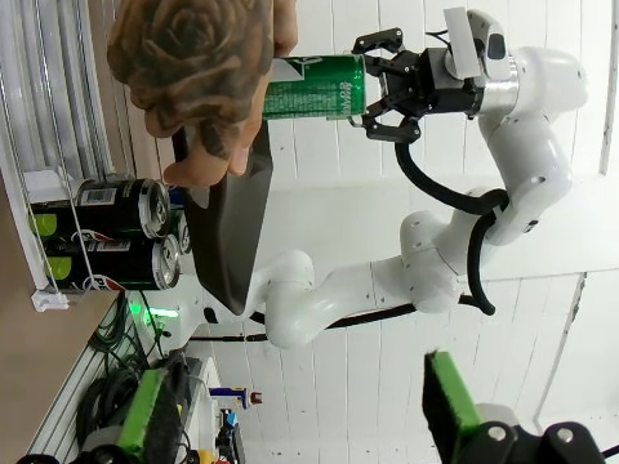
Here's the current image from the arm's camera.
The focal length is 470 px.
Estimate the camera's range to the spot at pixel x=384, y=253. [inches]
86 in

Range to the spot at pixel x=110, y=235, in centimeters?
40 cm

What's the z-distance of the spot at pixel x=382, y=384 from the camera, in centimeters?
264 cm

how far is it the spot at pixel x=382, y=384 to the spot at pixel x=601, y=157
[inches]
69 in

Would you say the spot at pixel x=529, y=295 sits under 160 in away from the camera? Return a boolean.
true

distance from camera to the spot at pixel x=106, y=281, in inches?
17 in

